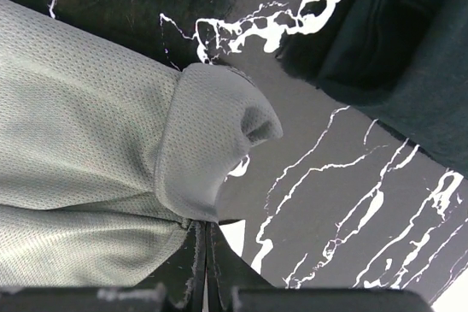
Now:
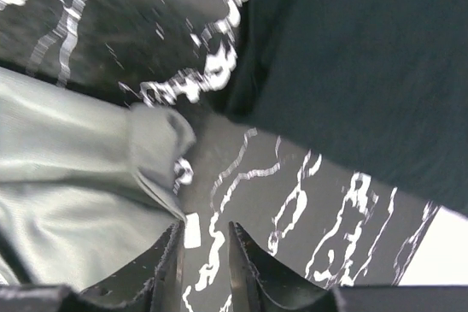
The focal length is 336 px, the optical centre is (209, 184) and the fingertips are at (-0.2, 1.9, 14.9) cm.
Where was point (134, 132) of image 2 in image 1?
[181, 112]
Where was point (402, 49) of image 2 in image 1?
out of view
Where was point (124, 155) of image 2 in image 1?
[158, 150]
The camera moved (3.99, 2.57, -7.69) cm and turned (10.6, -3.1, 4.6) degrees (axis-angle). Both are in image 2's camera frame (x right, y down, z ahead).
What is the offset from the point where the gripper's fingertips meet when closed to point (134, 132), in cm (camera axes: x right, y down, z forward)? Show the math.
In image 1: (181, 112)
Lens distortion: small
Without the rotation = (181, 112) rotated by (-10.6, 3.1, -4.6) degrees = (197, 177)
Disparity in x = 197 - 134 = 63 px
Pixels from centre = 197 - 209 = -12 px
Depth = (focal length * move right - pixels from centre * move ahead) / disparity = (336 * 3.99 - (-12) * (-7.69)) / 63 = (1340.64 - 92.28) / 63 = 1248.36 / 63 = 19.8 cm
Right of the camera = (x - centre x) * depth / focal length = (134 - 209) * 19.8 / 336 = -4.4 cm
Down from the camera = (y - centre y) * depth / focal length = (132 - 184) * 19.8 / 336 = -3.1 cm
Offset = (right, down, depth) - fingertips = (-4.4, -3.1, 19.8) - (-0.2, 1.9, 14.9) = (-4.2, -5.0, 4.9) cm
If I closed now, would that point be between the fingertips? no
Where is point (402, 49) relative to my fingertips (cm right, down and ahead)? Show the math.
In image 1: out of view, so can't triangulate
Estimated depth ~ 21.5 cm
Right of the camera ~ 12.6 cm
Down from the camera ~ -8.8 cm
Offset = (right, down, depth) - fingertips = (12.6, -8.8, 21.5) - (-0.2, 1.9, 14.9) = (12.8, -10.7, 6.6) cm
If I closed now, would that point be between the fingertips? no
